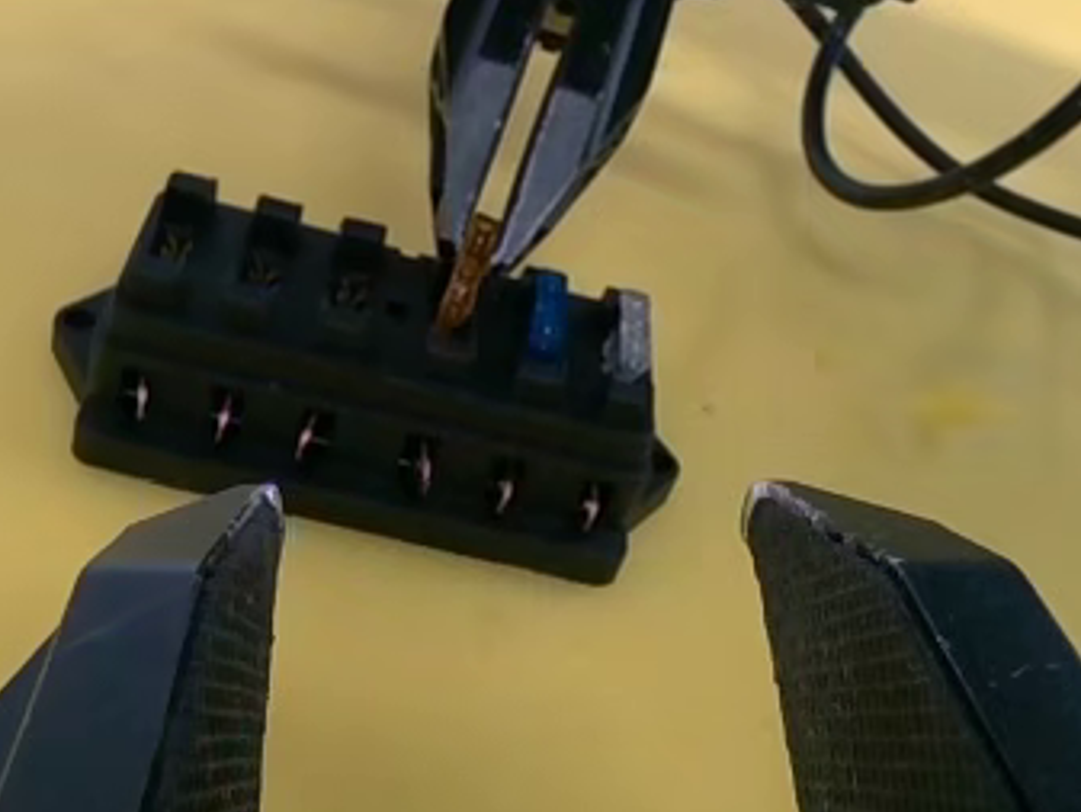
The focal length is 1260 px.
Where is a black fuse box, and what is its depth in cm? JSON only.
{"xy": [261, 348], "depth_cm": 19.8}
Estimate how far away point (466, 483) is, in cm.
20.7
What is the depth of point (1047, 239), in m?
0.328
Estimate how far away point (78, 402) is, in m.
0.224
